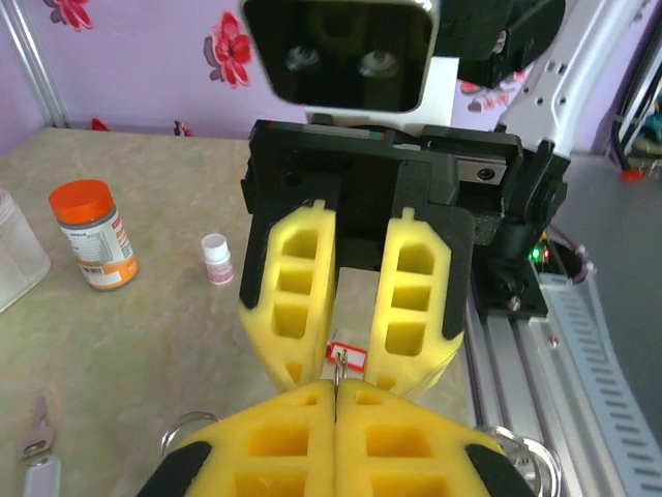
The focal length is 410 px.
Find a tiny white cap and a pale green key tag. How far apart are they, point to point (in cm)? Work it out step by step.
Tiny white cap: at (214, 243), depth: about 42.1 cm
Pale green key tag: at (42, 475), depth: about 28.9 cm
Offset across the image: about 18.8 cm
Depth offset = 42.1 - 28.9 = 13.2 cm
Total distance = sqrt(offset across the image^2 + depth offset^2) = sqrt(18.8^2 + 13.2^2) = 23.0 cm
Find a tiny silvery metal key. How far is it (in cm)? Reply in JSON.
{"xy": [37, 440], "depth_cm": 30.9}
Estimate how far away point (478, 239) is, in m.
0.161
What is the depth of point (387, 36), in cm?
9.2
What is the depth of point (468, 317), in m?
0.416
